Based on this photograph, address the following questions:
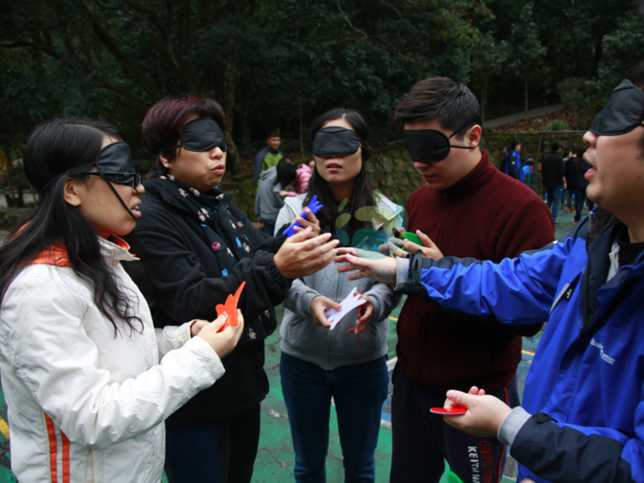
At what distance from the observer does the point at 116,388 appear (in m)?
1.31

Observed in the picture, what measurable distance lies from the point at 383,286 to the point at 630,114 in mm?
1310

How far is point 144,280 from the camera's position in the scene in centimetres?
178

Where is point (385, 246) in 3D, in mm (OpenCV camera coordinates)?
(270, 20, 2038)

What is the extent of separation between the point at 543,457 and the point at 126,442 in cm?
113

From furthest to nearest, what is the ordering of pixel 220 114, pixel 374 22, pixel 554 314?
pixel 374 22
pixel 220 114
pixel 554 314

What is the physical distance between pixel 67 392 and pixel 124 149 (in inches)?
30.5

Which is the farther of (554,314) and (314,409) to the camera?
(314,409)

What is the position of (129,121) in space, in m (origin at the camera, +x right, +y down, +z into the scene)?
(-6.09, -3.79, 15.25)

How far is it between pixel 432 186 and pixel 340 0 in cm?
1294

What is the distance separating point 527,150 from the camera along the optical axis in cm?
1599

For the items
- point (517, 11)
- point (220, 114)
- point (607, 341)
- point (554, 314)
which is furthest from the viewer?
point (517, 11)

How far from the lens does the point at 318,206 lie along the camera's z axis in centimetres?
205

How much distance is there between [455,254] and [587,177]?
706mm

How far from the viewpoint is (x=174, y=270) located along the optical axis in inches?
70.1

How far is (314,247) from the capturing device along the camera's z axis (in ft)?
5.75

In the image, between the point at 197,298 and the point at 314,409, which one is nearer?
the point at 197,298

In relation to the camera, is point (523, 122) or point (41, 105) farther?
point (523, 122)

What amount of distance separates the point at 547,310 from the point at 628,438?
63cm

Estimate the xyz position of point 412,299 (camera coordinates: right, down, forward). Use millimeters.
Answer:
(390, 247, 2040)

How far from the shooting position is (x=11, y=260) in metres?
1.31

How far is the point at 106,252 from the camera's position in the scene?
151 cm

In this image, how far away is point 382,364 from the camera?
2296 millimetres
